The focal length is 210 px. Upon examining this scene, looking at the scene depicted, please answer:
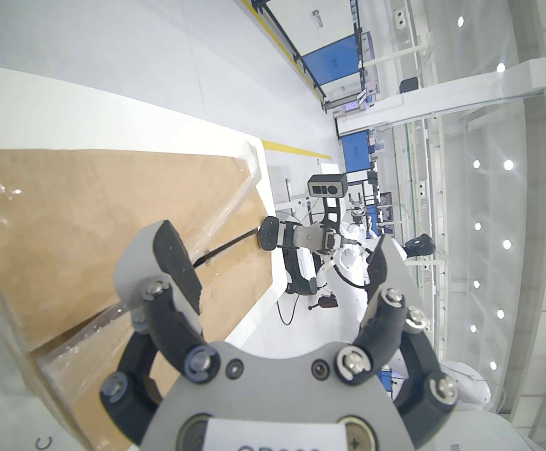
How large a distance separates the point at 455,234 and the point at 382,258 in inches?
329.81

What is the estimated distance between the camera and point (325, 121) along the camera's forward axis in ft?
18.618

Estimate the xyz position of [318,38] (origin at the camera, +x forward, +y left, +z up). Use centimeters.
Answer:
(316.9, -65.9, 305.9)

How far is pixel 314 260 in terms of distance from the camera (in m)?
2.252

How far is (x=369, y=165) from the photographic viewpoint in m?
7.213

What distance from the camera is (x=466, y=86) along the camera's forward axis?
200.96 inches

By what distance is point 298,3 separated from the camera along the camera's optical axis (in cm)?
239.5

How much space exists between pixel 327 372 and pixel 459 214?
27.596 feet

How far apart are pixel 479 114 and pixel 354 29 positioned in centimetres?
553.8

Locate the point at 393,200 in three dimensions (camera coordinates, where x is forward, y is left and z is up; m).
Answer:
(7.263, -4.164, 0.933)

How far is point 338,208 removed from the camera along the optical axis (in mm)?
393

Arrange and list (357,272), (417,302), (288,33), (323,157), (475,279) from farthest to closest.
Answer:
1. (475,279)
2. (323,157)
3. (288,33)
4. (357,272)
5. (417,302)

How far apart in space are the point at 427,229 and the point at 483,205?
6.013ft

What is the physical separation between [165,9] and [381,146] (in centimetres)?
747.2

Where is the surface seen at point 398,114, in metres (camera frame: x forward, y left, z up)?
(6.102, -3.696, 3.434)

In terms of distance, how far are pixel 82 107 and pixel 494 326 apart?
8411mm

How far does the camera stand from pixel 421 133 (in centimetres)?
645.5

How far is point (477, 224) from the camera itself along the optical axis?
5583 millimetres

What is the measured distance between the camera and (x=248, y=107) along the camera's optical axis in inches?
80.20

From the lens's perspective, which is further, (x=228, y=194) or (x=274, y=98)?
(x=274, y=98)

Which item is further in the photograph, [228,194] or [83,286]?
[228,194]

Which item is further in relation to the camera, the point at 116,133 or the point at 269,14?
the point at 269,14

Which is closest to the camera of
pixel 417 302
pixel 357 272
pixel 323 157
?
pixel 417 302
